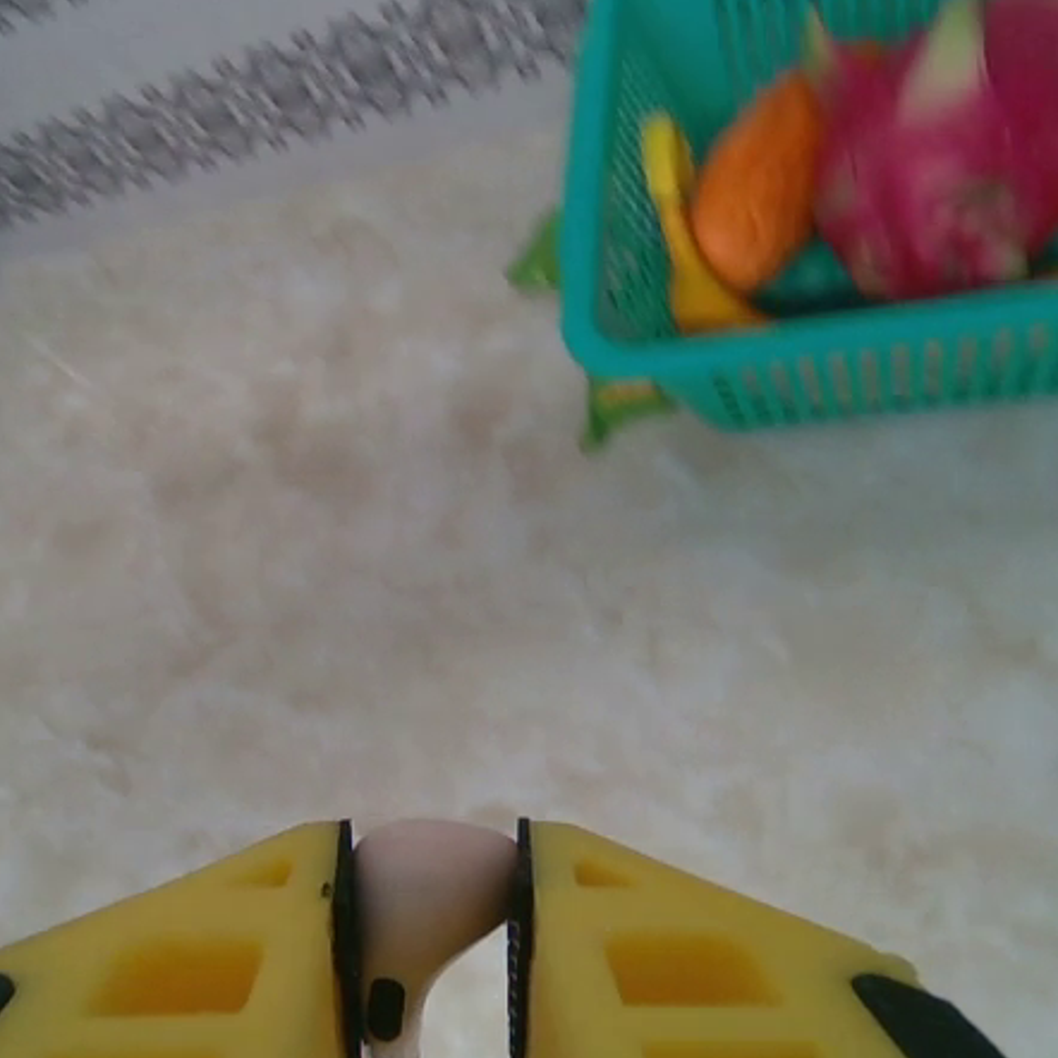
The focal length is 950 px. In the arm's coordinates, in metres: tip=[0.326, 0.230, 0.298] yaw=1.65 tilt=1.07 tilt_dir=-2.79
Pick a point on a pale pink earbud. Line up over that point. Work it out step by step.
Pale pink earbud: at (429, 886)
Where the gripper would land: (437, 875)
Gap right in the picture ~ 0.003 m
Gap up in the picture ~ -0.002 m
Picture right, in the arm's axes = (cos(yaw), sin(yaw)) = (cos(1.65), sin(1.65)) = (-0.079, 0.997)
Picture up, in the arm's axes = (-sin(yaw), cos(yaw)) = (-0.997, -0.079)
Move = gap right * picture right + gap up * picture up = 0.003 * (-0.079, 0.997) + (-0.002) * (-0.997, -0.079) = (0.002, 0.003) m
Goal = tip + move = (0.326, 0.230) + (0.002, 0.003) = (0.328, 0.233) m
Distance to move = sqrt(0.002**2 + 0.003**2) = 0.004 m
Lined up to begin with (within 0.02 m)? 0.004 < 0.02, so yes
